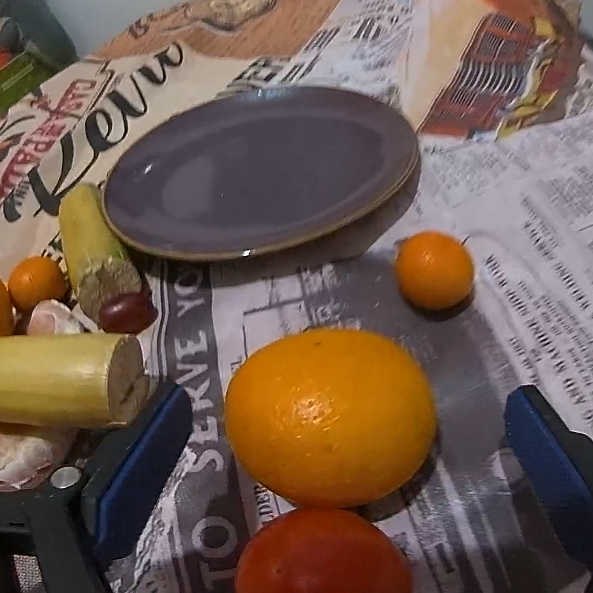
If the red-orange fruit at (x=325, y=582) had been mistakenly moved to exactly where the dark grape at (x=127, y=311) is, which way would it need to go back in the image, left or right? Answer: right
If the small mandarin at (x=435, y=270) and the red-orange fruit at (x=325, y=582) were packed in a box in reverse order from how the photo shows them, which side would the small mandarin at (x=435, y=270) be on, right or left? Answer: left
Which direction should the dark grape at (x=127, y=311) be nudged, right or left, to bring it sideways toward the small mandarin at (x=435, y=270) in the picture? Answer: right
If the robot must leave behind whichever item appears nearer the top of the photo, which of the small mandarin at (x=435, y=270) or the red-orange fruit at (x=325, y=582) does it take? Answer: the red-orange fruit
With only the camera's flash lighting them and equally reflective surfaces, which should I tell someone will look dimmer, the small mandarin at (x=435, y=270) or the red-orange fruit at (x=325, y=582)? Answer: the small mandarin
